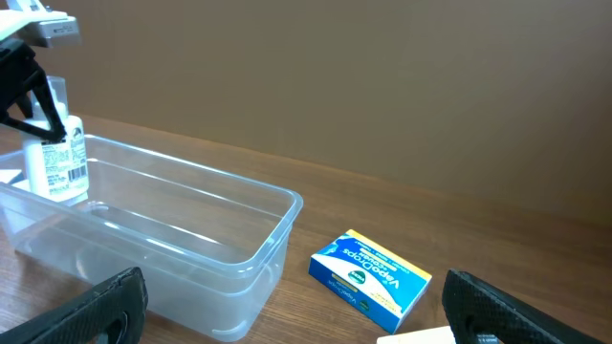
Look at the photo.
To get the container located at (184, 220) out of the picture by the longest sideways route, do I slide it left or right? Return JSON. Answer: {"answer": "right"}
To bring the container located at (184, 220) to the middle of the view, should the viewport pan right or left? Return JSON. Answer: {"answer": "left"}
